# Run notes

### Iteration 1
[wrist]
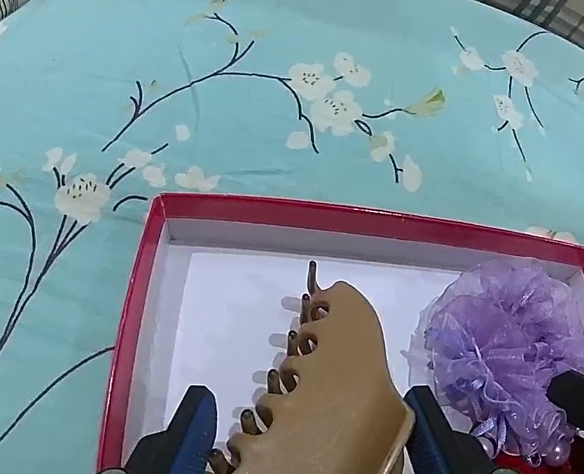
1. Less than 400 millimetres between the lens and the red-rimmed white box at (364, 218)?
yes

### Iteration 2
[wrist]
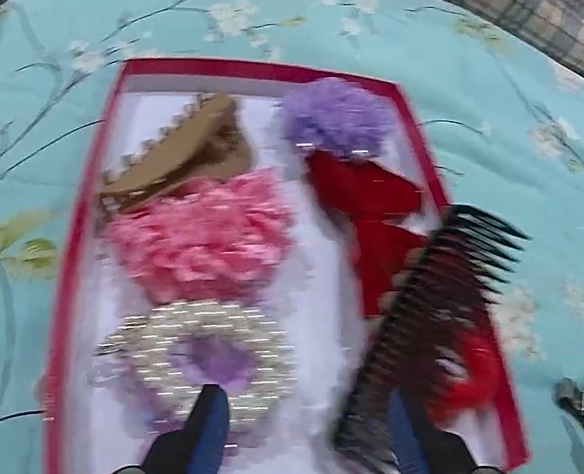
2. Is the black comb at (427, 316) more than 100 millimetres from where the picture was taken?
yes
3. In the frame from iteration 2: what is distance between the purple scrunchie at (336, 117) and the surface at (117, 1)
That's roughly 243 millimetres.
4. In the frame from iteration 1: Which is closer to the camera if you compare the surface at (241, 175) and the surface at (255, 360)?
Should be the surface at (255, 360).
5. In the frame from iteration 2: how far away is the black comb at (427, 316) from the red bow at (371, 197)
Straight line: 86 millimetres.
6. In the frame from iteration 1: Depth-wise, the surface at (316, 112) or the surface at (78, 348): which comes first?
That's the surface at (78, 348).
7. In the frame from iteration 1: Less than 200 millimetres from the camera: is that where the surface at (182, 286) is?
yes
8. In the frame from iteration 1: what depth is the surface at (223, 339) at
Around 155 millimetres.
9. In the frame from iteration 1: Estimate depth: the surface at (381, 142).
Somewhere near 203 millimetres.
